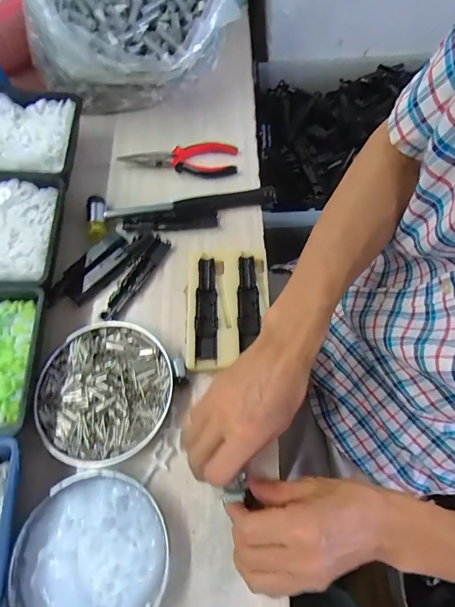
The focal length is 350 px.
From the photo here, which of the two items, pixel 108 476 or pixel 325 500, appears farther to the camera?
pixel 108 476

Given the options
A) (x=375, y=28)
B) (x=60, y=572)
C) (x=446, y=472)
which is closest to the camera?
(x=60, y=572)

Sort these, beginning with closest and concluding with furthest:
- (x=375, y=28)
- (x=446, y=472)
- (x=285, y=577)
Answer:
(x=285, y=577) < (x=446, y=472) < (x=375, y=28)

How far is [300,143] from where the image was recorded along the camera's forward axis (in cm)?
68.3

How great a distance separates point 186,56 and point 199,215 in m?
0.200

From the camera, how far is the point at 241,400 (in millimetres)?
288

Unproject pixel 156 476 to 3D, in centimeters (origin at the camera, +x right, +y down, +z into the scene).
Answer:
(-6.7, 16.5, 34.2)

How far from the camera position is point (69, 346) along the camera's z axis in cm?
38.0

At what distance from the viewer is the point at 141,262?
17.12 inches

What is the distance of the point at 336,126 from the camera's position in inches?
26.02

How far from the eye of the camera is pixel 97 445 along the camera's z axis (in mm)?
341

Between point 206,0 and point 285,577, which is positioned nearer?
point 285,577

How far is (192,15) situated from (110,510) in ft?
1.931

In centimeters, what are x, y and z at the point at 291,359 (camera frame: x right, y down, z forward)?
(5.4, 4.7, 29.4)

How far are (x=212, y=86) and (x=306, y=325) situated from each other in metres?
0.455

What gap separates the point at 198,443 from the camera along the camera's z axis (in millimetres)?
296

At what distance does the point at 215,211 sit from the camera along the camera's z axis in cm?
45.7

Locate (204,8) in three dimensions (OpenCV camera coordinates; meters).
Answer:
(-0.029, -0.391, 0.472)

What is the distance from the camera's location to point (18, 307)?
1.230 feet

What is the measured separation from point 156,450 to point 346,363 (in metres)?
0.256

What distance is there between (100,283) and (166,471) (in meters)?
0.221

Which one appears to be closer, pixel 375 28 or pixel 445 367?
pixel 445 367

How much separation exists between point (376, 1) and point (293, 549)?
2.620ft
